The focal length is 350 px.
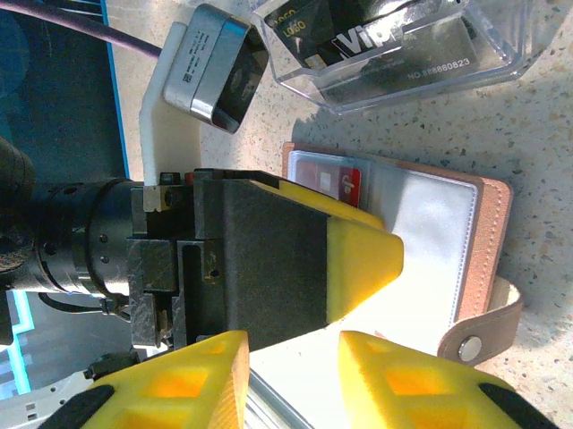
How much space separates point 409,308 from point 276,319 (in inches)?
3.85

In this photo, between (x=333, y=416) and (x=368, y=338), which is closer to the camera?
(x=368, y=338)

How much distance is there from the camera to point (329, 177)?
21.2cm

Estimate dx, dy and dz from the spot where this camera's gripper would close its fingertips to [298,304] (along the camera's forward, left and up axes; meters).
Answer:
(0.019, -0.002, 0.007)

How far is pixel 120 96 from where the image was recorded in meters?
0.623

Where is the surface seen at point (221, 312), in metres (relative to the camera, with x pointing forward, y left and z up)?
(0.121, 0.023, -0.033)

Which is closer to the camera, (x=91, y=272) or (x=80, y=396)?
(x=80, y=396)

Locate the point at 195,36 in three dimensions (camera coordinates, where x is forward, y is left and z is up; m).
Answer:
(0.134, 0.036, 0.070)

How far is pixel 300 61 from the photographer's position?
18.6 cm

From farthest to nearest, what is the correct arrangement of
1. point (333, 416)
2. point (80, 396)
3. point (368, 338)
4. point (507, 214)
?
point (333, 416), point (507, 214), point (368, 338), point (80, 396)

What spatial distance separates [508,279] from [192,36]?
16.6 centimetres

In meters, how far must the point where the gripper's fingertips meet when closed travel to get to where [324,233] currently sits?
0.036

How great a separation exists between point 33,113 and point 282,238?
0.708 meters

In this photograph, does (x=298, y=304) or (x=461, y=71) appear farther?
(x=461, y=71)

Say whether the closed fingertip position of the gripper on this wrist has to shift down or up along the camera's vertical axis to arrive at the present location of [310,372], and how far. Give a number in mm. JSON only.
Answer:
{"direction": "down", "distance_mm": 93}

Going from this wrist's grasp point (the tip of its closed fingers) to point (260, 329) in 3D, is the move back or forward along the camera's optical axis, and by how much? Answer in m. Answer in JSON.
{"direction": "forward", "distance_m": 0.022}

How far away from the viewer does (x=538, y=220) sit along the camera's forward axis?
5.48 inches

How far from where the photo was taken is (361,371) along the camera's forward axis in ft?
0.223

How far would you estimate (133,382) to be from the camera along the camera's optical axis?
65 mm

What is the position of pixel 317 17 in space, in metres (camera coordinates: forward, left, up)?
(0.157, -0.013, 0.091)

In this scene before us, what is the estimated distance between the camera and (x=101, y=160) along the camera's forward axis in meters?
0.688

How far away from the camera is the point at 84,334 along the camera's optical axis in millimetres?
720

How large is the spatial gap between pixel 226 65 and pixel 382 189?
9.9 cm

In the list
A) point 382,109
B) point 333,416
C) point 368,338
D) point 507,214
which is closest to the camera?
point 368,338

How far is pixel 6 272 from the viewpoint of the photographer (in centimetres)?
15.8

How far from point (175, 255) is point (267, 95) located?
0.184 m

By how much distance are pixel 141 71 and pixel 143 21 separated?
6.5cm
